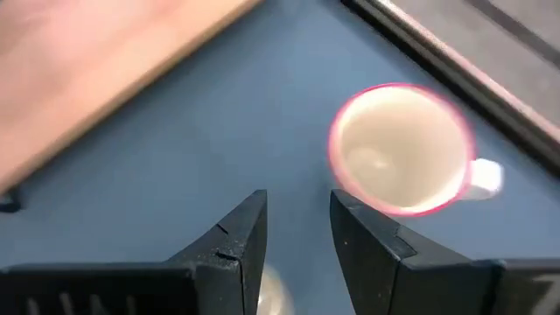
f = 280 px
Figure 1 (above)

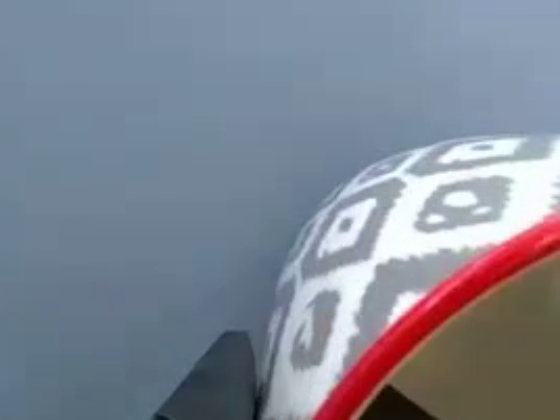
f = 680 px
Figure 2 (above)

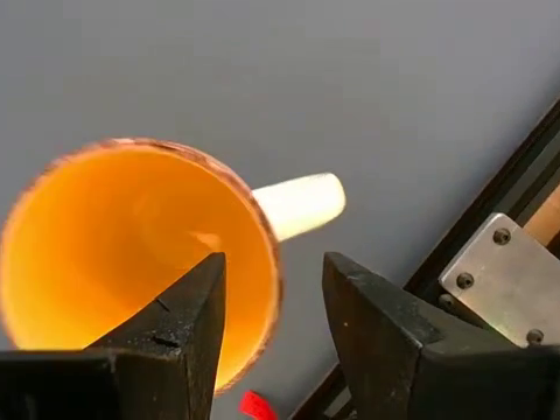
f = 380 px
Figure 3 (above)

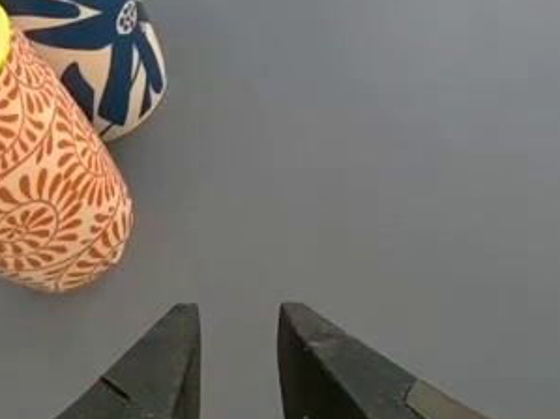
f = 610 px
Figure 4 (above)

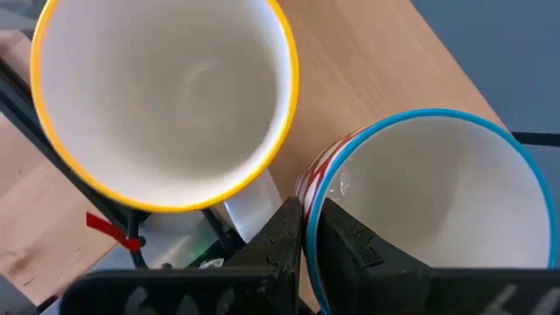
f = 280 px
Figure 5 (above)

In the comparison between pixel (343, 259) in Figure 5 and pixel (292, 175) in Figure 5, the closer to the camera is pixel (343, 259) in Figure 5.
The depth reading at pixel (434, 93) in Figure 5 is 19.9 centimeters.
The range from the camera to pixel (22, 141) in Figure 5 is 23.7 centimeters.
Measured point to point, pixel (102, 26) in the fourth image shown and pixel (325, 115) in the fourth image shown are 11.5 centimeters apart.
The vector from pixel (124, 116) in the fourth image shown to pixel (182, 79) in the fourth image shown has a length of 3.7 centimeters.
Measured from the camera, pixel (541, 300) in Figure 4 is 21.4 centimeters away.
